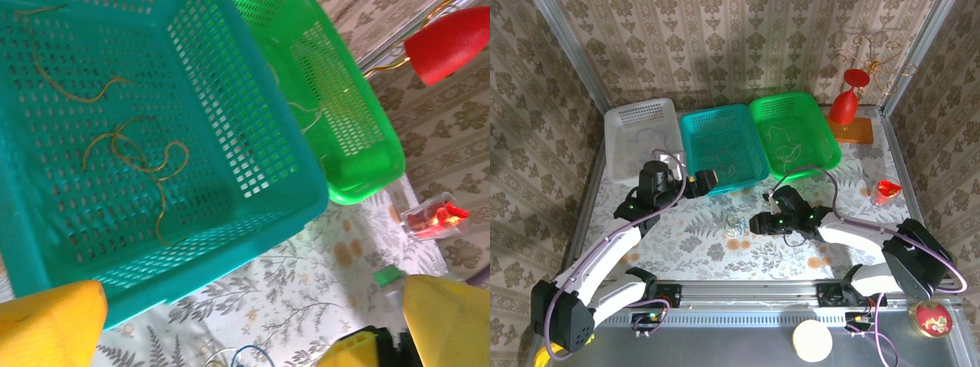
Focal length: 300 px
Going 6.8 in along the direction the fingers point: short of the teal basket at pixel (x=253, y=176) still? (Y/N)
Y.
